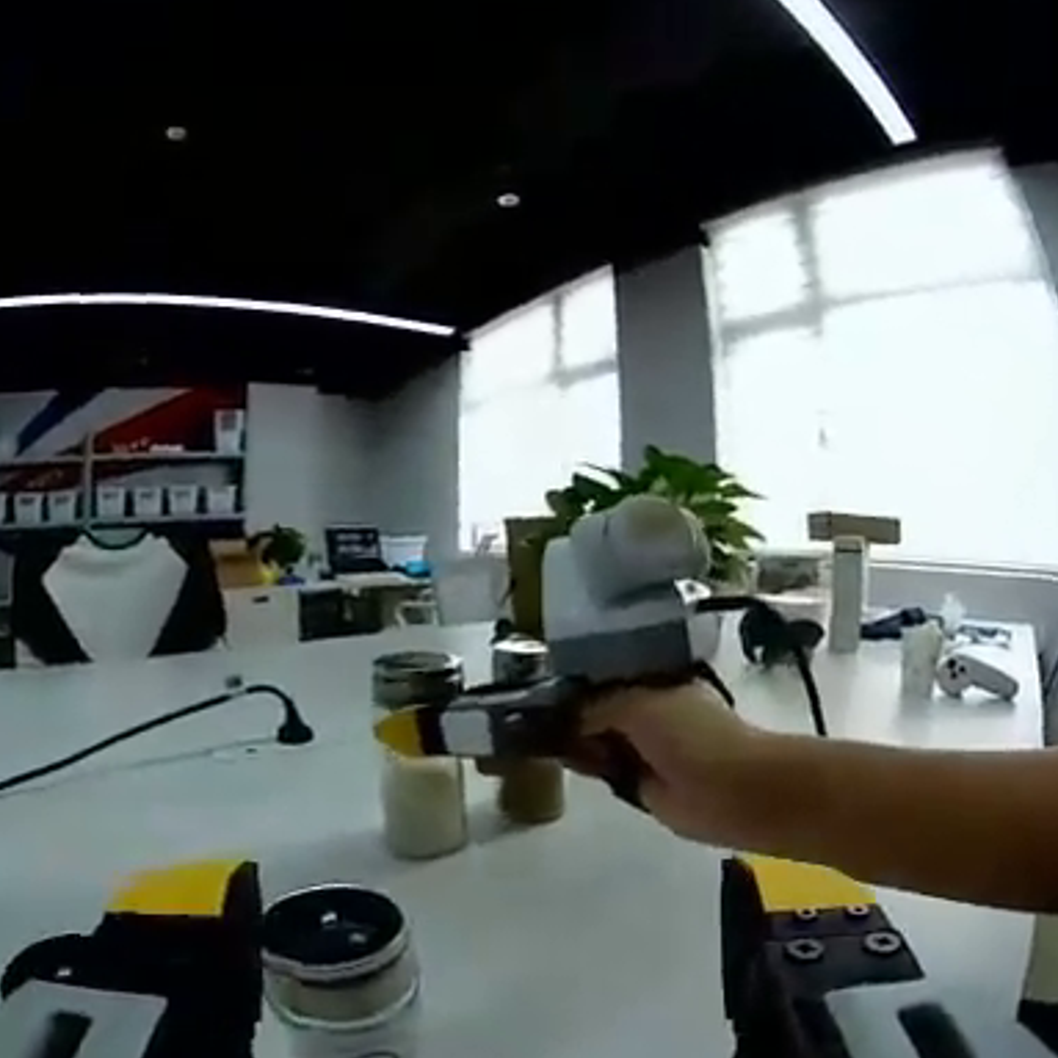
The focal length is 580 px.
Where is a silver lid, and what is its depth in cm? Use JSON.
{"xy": [407, 678], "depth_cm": 32.8}
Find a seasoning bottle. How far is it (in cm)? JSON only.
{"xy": [418, 788], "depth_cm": 33.3}
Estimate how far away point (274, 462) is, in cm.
477.8
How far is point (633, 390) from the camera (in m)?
2.90
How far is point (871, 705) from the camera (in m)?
0.62
